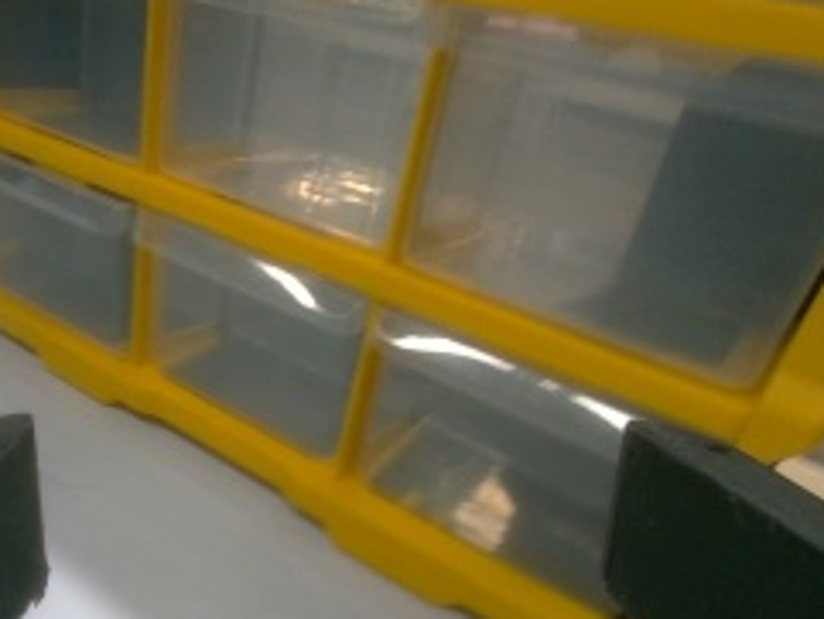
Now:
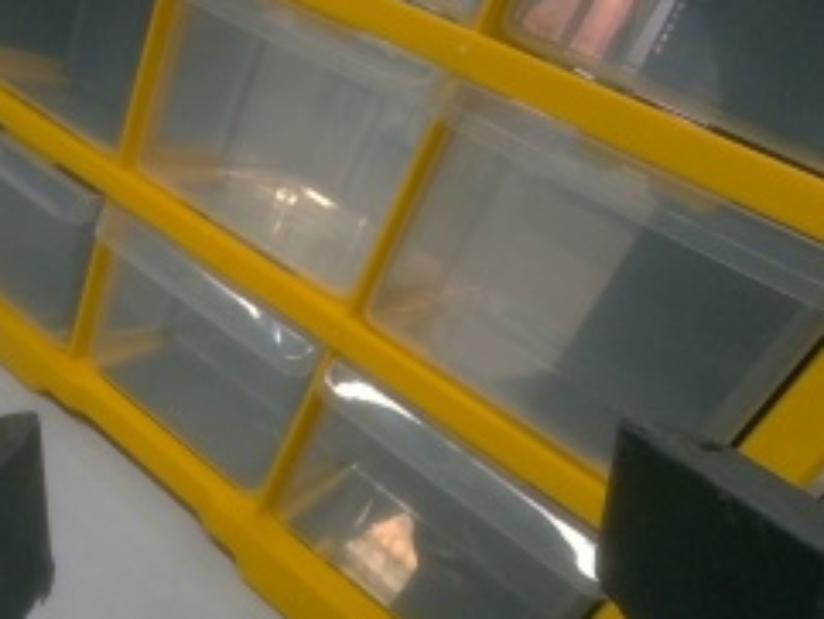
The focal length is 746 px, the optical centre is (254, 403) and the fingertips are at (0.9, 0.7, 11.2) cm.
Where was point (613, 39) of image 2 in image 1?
out of view
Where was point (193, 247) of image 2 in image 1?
[228, 233]
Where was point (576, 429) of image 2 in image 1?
[646, 332]
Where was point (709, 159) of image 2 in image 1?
[722, 18]
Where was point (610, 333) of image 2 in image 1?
[665, 232]
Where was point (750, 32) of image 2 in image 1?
out of view
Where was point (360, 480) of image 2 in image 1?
[436, 432]
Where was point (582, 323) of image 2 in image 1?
[636, 227]
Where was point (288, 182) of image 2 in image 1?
[310, 156]
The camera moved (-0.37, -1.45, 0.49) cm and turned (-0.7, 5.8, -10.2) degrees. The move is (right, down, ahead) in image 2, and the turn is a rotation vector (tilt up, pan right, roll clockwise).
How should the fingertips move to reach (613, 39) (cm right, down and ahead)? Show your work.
In image 1: out of view, so can't triangulate
Depth by eye ≈ 19.9 cm
Right of the camera ≈ 9.7 cm
Down from the camera ≈ -9.8 cm
From the fingertips = (right, down, depth) − fingertips = (9.7, -9.8, 19.9) − (0.9, 0.7, 11.2) = (8.8, -10.5, 8.7) cm
Between the fingers? no
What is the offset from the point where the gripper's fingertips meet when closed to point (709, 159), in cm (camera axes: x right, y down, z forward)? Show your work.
In image 1: (722, 18)
Lens distortion: small
With the camera's turn undone = (722, 18) rotated by (0.7, -5.8, 10.2) degrees = (682, 108)
Disparity in y = 108 − 159 = -51 px
Pixels from centre = 108 − 403 = -295 px
Depth = (focal length × move down − pixels from centre × move ahead) ÷ disparity = (746 × (-1.45) − (-295) × 0.49) ÷ (-51) = (-1081.7 − (-144.55)) ÷ (-51) = -937.15 ÷ (-51) = 18.4 cm
Right of the camera = (x − centre x) × depth ÷ focal length = (709 − 254) × 18.4 ÷ 746 = 11.2 cm
Down from the camera = (y − centre y) × depth ÷ focal length = (159 − 403) × 18.4 ÷ 746 = -6.0 cm
From the fingertips = (right, down, depth) − fingertips = (11.2, -6.0, 18.4) − (0.9, 0.7, 11.2) = (10.3, -6.7, 7.2) cm
Between the fingers? no
